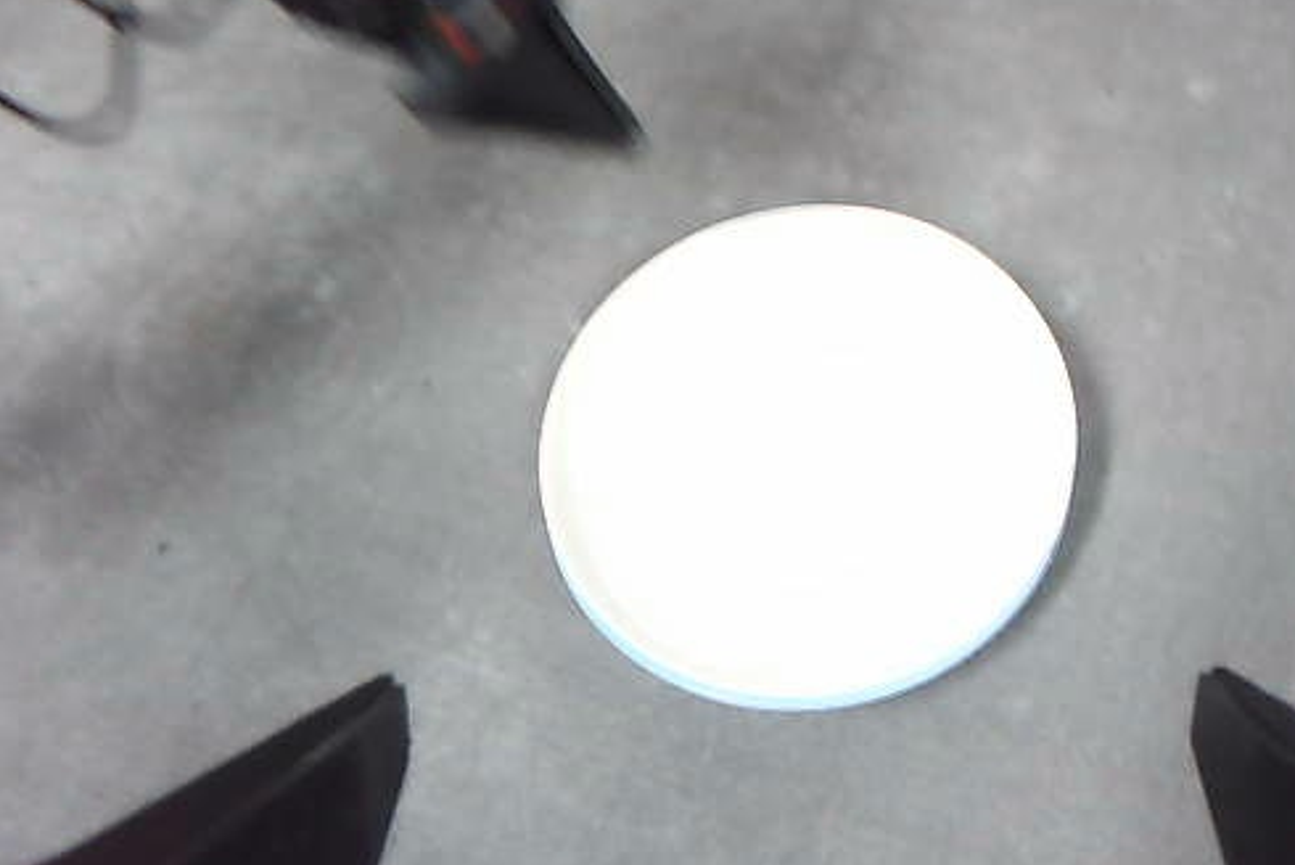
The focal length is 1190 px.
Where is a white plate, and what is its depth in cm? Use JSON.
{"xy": [812, 429], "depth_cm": 48.1}
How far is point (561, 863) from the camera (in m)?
0.407
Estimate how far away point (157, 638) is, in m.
0.465
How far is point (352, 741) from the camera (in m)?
0.108
